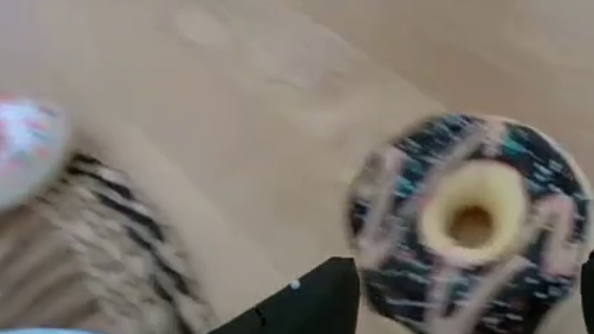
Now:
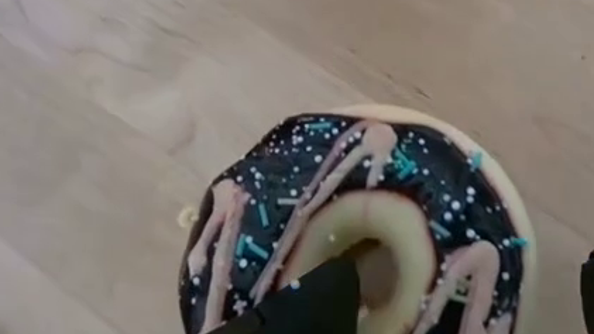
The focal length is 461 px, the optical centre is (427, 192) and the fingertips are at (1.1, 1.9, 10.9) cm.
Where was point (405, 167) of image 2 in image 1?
[511, 147]
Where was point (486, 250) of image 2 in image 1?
[565, 198]
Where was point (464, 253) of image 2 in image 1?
[550, 198]
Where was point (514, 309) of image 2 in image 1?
[583, 240]
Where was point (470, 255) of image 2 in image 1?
[555, 200]
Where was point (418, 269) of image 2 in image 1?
[516, 210]
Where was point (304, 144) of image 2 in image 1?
[444, 128]
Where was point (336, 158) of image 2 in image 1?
[465, 138]
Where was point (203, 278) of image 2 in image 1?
[371, 202]
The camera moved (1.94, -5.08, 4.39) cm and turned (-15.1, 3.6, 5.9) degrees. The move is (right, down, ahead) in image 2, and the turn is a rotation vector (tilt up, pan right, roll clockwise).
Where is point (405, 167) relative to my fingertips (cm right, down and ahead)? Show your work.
Match in image 1: (511, 147)
Lens distortion: small
Without the rotation = (511, 147) rotated by (15.1, -3.6, -5.9) degrees = (474, 12)
Parallax in y = 12 - 167 = -155 px
Pixels from centre = 12 - 192 = -180 px
Depth = (focal length * move down - pixels from centre * move ahead) / parallax = (461 * (-5.08) - (-180) * 4.39) / (-155) = (-2341.88 - (-790.2)) / (-155) = -1551.68 / (-155) = 10.0 cm
Right of the camera = (x - centre x) * depth / focal length = (405 - 427) * 10.0 / 461 = -0.5 cm
Down from the camera = (y - centre y) * depth / focal length = (167 - 192) * 10.0 / 461 = -0.5 cm
From the fingertips = (right, down, depth) - fingertips = (-0.5, -0.5, 10.0) - (1.1, 1.9, 10.9) = (-1.6, -2.4, -0.9) cm
Between the fingers? no
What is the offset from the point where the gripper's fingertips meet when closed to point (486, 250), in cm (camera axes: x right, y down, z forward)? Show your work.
Match in image 1: (565, 198)
Lens distortion: small
Without the rotation = (565, 198) rotated by (15.1, -3.6, -5.9) degrees = (532, 62)
Parallax in y = 62 - 250 = -188 px
Pixels from centre = 62 - 192 = -130 px
Depth = (focal length * move down - pixels from centre * move ahead) / parallax = (461 * (-5.08) - (-130) * 4.39) / (-188) = (-2341.88 - (-570.7)) / (-188) = -1771.18 / (-188) = 9.4 cm
Right of the camera = (x - centre x) * depth / focal length = (486 - 427) * 9.4 / 461 = 1.2 cm
Down from the camera = (y - centre y) * depth / focal length = (250 - 192) * 9.4 / 461 = 1.2 cm
From the fingertips = (right, down, depth) - fingertips = (1.2, 1.2, 9.4) - (1.1, 1.9, 10.9) = (0.1, -0.7, -1.5) cm
Between the fingers? maybe
